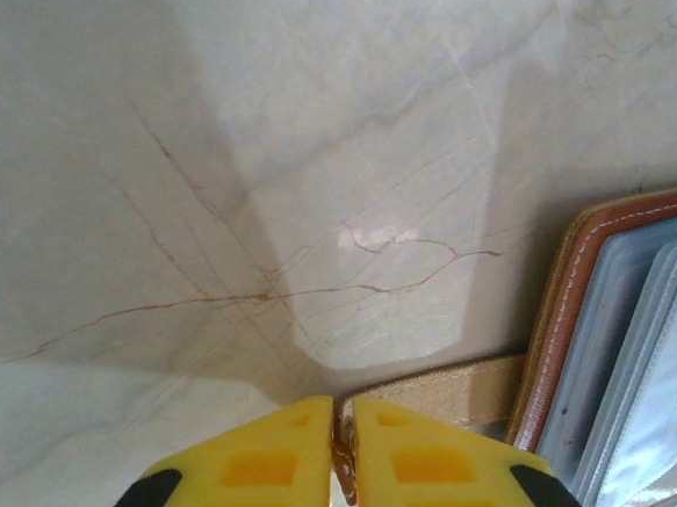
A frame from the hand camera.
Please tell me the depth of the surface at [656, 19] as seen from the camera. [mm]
86mm
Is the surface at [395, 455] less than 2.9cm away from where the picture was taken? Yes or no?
no
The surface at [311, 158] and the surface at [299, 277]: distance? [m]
0.022m
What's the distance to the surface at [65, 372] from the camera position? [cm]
7.3cm
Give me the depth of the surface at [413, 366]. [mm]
105mm
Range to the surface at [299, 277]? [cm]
8.2cm
